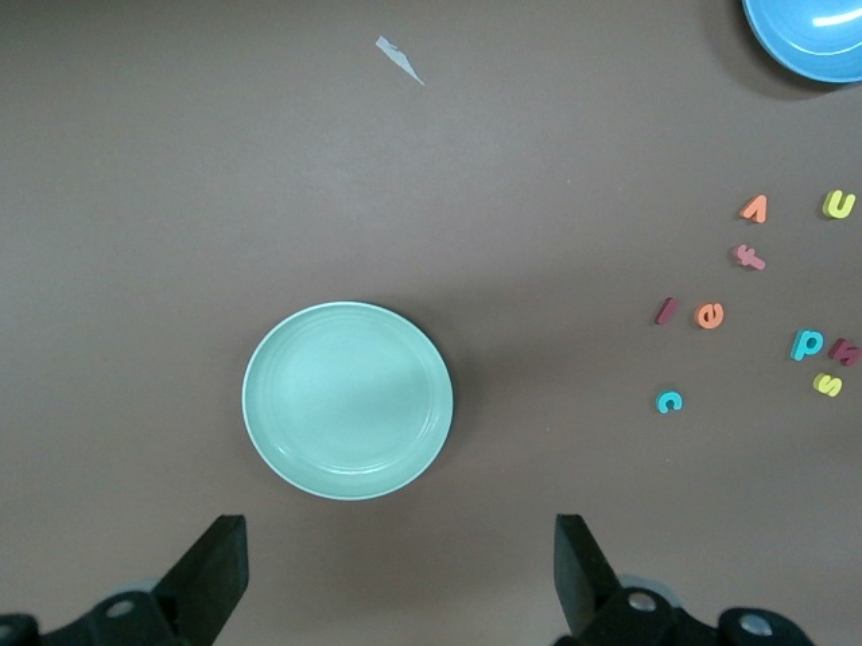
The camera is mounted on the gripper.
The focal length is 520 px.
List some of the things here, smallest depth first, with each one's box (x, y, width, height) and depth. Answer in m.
1. white paper scrap: [376, 36, 50, 50], 0.456 m
2. colorful plastic letter: [739, 194, 29, 29], 0.491 m
3. colorful plastic letter: [823, 190, 32, 29], 0.493 m
4. colorful plastic letter: [734, 245, 32, 26], 0.499 m
5. colorful plastic letter: [655, 297, 22, 27], 0.508 m
6. blue plate: [242, 301, 212, 198], 0.512 m
7. colorful plastic letter: [695, 303, 30, 27], 0.512 m
8. colorful plastic letter: [791, 330, 33, 31], 0.526 m
9. colorful plastic letter: [656, 390, 28, 25], 0.527 m
10. colorful plastic letter: [814, 373, 29, 24], 0.530 m

